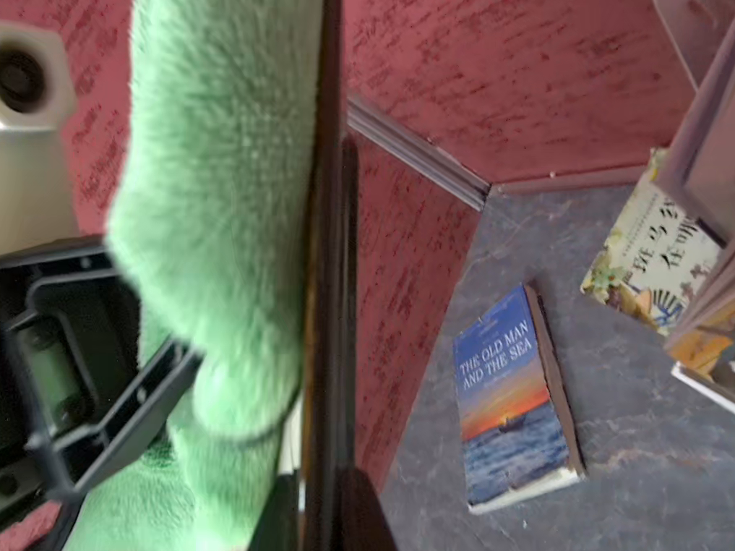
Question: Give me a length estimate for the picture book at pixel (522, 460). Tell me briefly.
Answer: Somewhere around 0.207 meters.

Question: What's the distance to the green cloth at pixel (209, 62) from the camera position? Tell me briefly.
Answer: Roughly 0.078 meters from the viewpoint.

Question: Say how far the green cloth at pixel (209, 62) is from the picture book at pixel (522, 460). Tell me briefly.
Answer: ~0.560 meters

